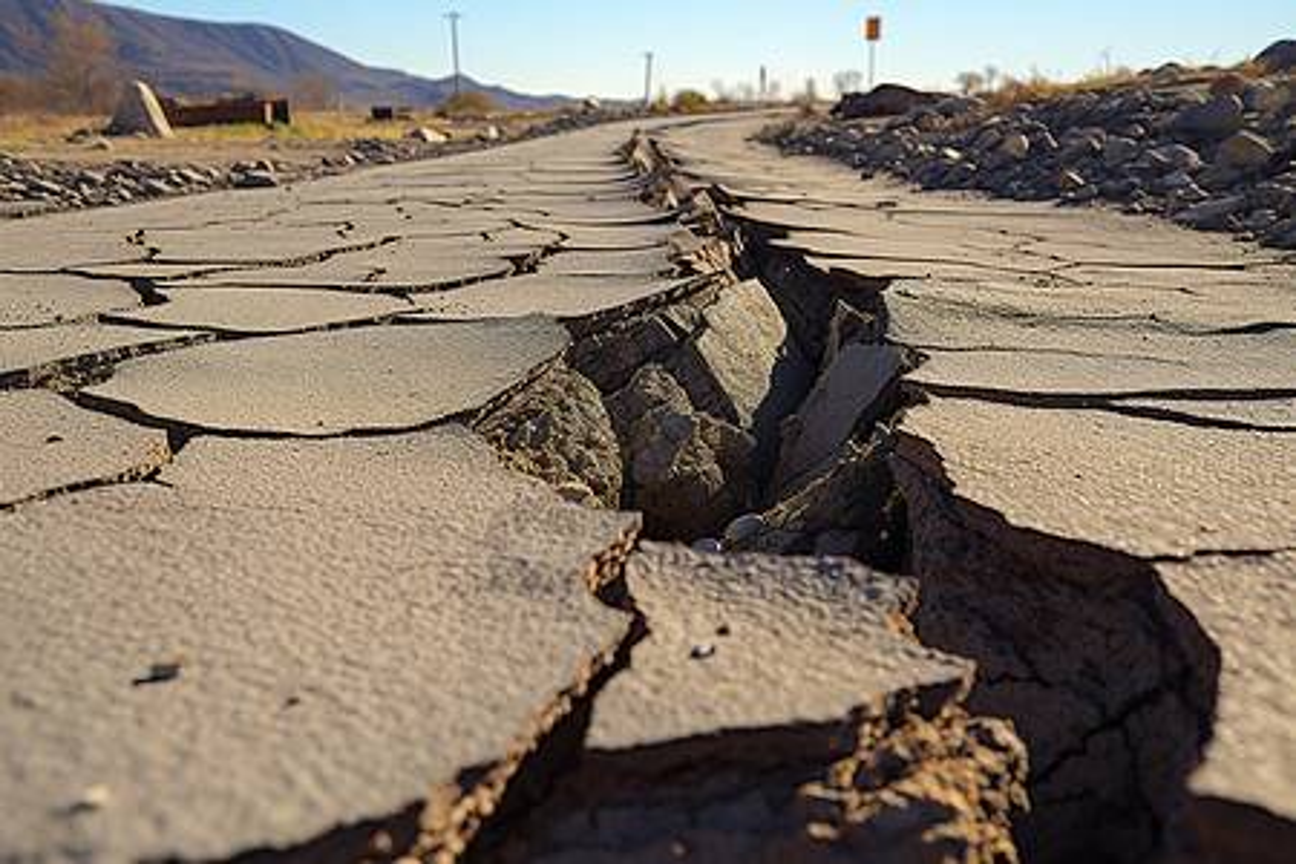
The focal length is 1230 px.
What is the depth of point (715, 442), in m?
2.863
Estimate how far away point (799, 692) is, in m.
1.594
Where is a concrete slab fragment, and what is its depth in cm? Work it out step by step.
Location: (338, 375)
Endpoints: (96, 393), (563, 347)
Span in the image = √((563 - 96)² + (393 - 347)²) = 469 px
Physical span ≈ 100.0 cm
Distance = focal length × physical span / span in the image = 1230 × 100.0 / 469 = 262.3 cm
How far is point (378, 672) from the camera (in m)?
1.612
